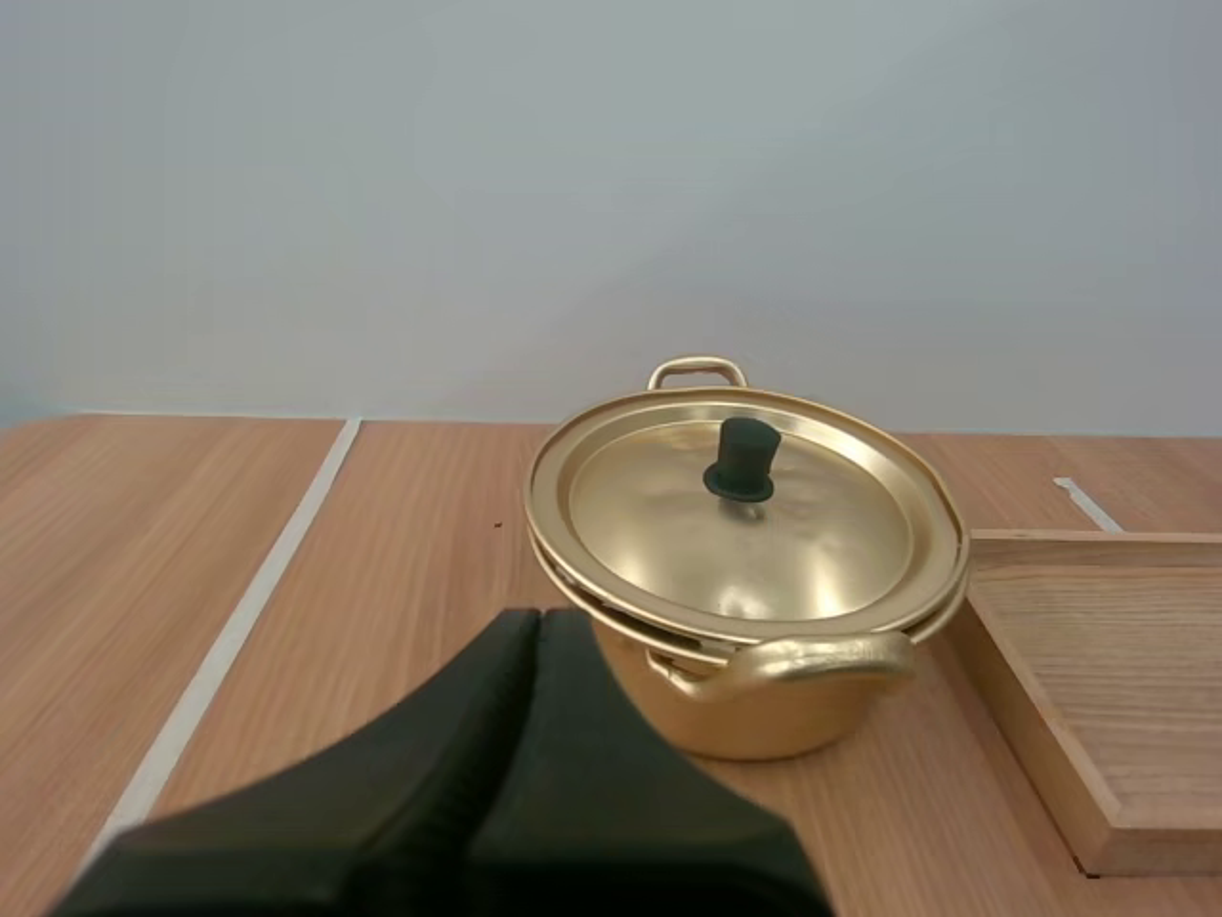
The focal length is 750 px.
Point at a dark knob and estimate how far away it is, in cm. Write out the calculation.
Position in the image: (749, 444)
Edges: (736, 499), (748, 419)
Span in pixels = √((748 − 736)² + (499 − 419)²) = 81 px
True span ≈ 3.1 cm
Distance = focal length × true span ÷ span in pixels = 750 × 3.1 ÷ 81 = 28.7 cm
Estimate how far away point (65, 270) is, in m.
0.436
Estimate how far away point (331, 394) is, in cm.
48.2
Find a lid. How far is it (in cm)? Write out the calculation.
Position in the image: (736, 514)
Edges: (553, 432), (942, 607)
Span in pixels = √((942 − 553)² + (607 − 432)²) = 427 px
True span ≈ 16.6 cm
Distance = focal length × true span ÷ span in pixels = 750 × 16.6 ÷ 427 = 29.2 cm
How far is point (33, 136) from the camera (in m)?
0.400
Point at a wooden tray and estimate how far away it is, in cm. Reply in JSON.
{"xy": [1089, 631], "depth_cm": 32.7}
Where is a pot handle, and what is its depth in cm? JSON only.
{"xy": [884, 658], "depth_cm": 19.8}
